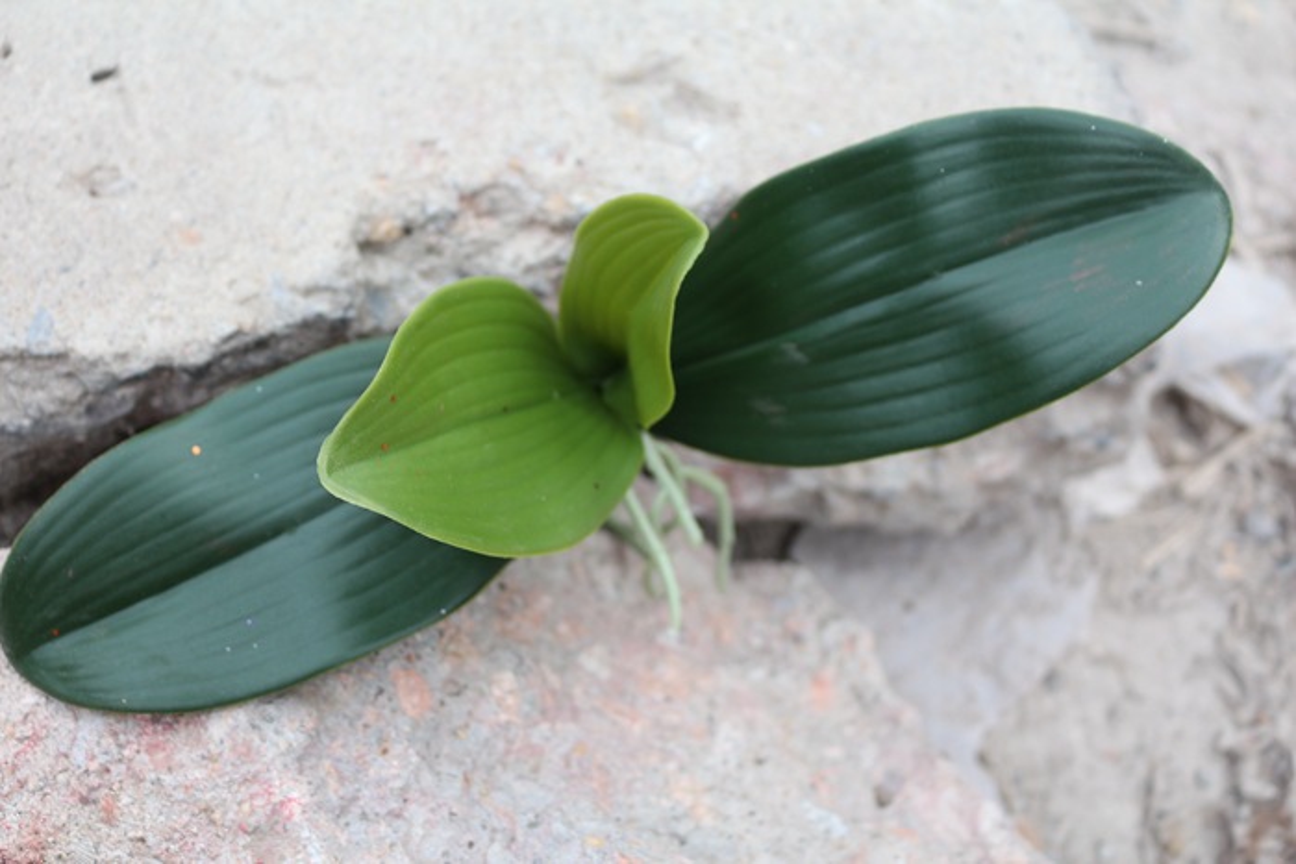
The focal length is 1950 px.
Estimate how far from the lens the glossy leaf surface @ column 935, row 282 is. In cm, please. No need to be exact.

Around 44cm.

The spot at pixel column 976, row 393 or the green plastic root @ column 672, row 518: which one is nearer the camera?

Pretty sure it's the spot at pixel column 976, row 393.

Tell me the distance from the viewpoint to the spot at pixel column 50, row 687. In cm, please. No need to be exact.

Somewhere near 42cm.

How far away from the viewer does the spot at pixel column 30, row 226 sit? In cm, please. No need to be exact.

I'd say 47cm.

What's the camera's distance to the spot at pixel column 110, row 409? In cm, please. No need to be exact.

Approximately 47cm.

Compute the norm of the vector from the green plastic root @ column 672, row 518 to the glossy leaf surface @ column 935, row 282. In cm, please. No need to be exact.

My estimate is 11cm.

